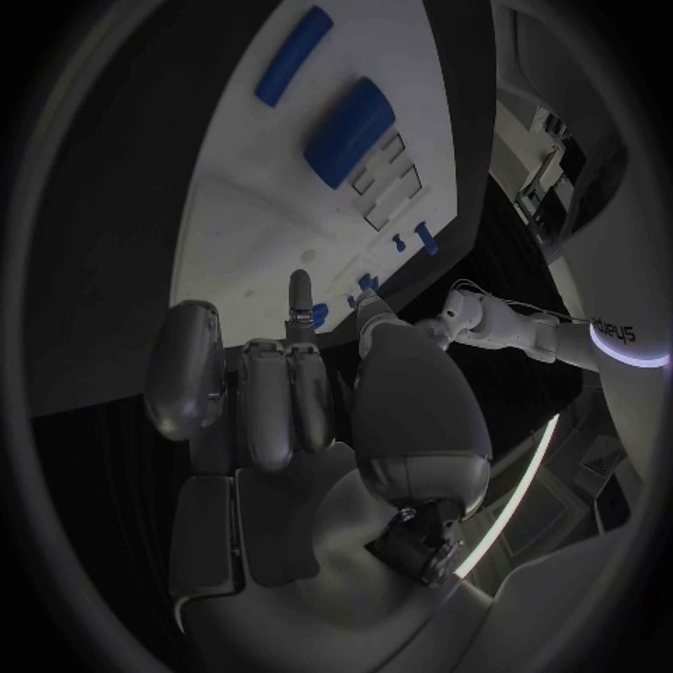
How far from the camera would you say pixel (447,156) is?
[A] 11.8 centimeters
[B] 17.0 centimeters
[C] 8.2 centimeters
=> B
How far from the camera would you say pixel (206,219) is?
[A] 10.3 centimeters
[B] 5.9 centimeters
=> A
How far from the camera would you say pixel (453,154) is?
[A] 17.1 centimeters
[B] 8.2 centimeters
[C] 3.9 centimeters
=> A
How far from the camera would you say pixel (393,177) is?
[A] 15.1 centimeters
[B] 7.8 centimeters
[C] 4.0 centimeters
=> A
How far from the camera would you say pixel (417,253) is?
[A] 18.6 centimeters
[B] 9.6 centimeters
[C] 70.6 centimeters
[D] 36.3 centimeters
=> D
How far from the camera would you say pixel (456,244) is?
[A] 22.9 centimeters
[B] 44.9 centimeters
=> B
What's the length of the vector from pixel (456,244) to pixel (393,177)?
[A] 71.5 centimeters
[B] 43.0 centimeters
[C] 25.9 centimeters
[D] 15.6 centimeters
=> B
